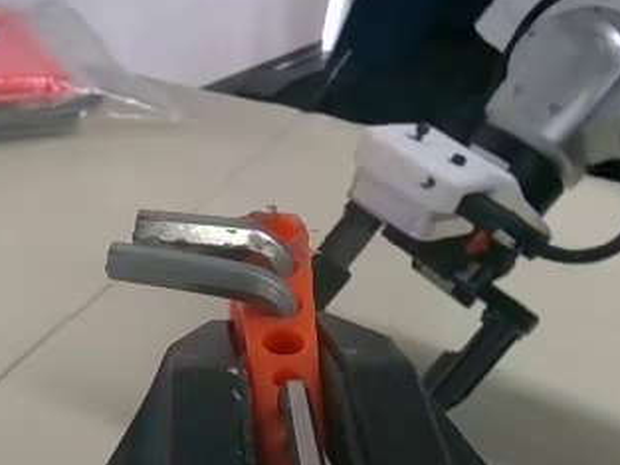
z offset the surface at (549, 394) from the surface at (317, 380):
32.2 centimeters
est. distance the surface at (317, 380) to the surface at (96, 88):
59.8 centimeters
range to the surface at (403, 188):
31.0 centimeters
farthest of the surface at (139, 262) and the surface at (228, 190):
The surface at (228, 190)
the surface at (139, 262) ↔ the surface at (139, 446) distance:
2.5 centimeters
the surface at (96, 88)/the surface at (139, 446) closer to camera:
The surface at (139, 446)
